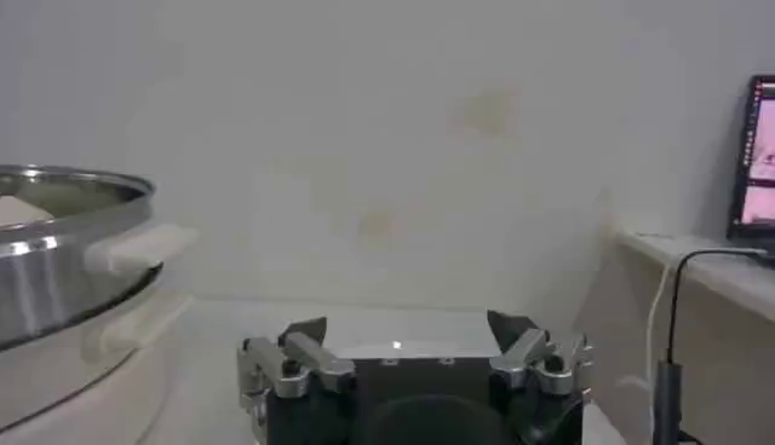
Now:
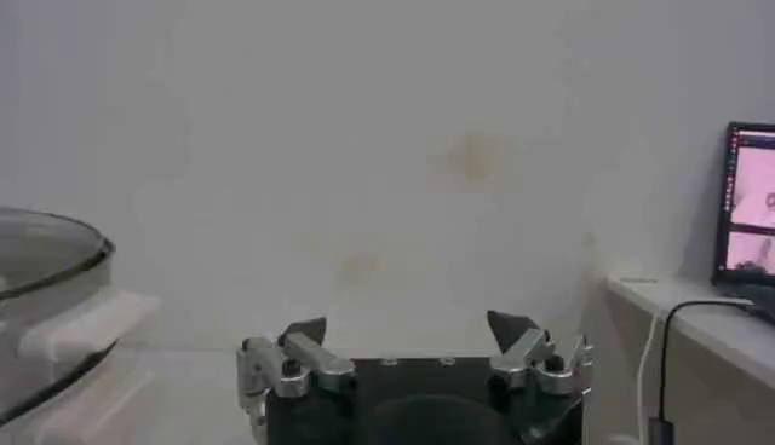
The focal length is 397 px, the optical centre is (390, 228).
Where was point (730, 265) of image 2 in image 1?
[746, 219]
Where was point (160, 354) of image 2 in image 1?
[190, 302]
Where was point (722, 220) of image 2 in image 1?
[740, 175]
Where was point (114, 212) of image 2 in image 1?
[144, 166]
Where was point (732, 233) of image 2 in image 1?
[749, 188]
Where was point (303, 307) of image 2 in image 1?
[324, 259]
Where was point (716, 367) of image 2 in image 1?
[726, 317]
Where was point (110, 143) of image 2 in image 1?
[138, 98]
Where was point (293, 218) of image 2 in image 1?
[314, 172]
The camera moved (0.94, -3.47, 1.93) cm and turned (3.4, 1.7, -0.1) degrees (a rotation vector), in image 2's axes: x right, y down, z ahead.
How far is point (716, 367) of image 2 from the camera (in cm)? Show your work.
Match in image 1: (726, 317)
Lens distortion: small
With the camera's turn undone = (726, 317) rotated by (-3.4, -1.7, 0.1) degrees = (711, 340)
Parallax in y = 340 - 367 = -27 px
Pixels from centre = 340 - 228 = 112 px
Depth = (focal length * move down - pixels from centre * move ahead) / parallax = (397 * (-3.47) - 112 * 1.93) / (-27) = (-1377.59 - 216.16) / (-27) = -1593.75 / (-27) = 59.0 cm
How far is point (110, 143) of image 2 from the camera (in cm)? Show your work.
Match in image 1: (138, 98)
Lens distortion: small
With the camera's turn undone = (138, 98) rotated by (-3.4, -1.7, 0.1) degrees = (126, 121)
Parallax in y = 121 - 143 = -22 px
Pixels from centre = 121 - 228 = -107 px
Depth = (focal length * move down - pixels from centre * move ahead) / parallax = (397 * (-3.47) - (-107) * 1.93) / (-22) = (-1377.59 - (-206.51)) / (-22) = -1171.08 / (-22) = 53.2 cm
